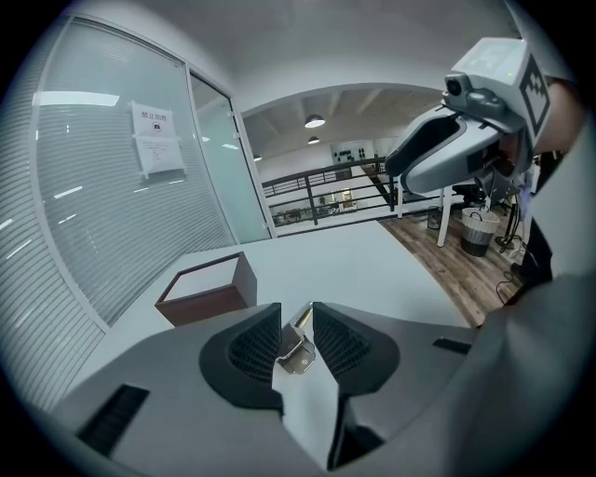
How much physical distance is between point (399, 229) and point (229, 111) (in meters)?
2.861

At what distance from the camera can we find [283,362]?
0.517 ft

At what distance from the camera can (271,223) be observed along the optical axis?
2.214 metres

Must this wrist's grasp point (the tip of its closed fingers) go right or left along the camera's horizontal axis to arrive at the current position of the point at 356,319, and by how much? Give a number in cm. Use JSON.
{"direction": "right", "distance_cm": 2.2}

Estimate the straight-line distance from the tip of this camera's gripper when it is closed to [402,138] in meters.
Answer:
0.202

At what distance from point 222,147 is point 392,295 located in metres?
1.981

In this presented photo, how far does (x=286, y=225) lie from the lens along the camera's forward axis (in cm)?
267.5

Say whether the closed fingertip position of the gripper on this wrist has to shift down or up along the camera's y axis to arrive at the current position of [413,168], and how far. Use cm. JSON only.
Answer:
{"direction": "up", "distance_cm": 11.1}

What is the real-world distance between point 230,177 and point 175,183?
1054mm

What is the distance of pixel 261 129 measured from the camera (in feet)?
14.289

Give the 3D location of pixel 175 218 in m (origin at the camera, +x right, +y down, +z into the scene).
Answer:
(-0.710, -0.102, 0.675)

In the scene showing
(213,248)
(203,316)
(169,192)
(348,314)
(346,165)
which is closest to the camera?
(348,314)

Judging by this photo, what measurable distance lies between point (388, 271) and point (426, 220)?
7.521ft

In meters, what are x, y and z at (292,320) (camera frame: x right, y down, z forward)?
(-0.006, 0.147, 0.224)

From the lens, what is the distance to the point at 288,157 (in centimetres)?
517.7

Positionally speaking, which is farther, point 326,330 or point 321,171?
point 321,171

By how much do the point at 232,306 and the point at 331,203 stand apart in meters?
2.399

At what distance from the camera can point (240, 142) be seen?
1.662 meters

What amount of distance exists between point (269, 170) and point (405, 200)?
4.677 metres

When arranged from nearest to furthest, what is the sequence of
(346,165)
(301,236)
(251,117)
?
(301,236) → (346,165) → (251,117)

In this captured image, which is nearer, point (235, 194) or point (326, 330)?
point (326, 330)

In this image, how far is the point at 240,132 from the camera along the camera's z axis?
1611 mm

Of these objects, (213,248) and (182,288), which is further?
(213,248)

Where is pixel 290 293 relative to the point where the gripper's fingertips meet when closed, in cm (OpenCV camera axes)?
(-2.2, 7.5, 19.2)

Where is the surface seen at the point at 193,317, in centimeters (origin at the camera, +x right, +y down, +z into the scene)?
(-20.8, 16.4, 22.3)

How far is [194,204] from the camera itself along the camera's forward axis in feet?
2.723

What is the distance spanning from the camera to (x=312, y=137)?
4827mm
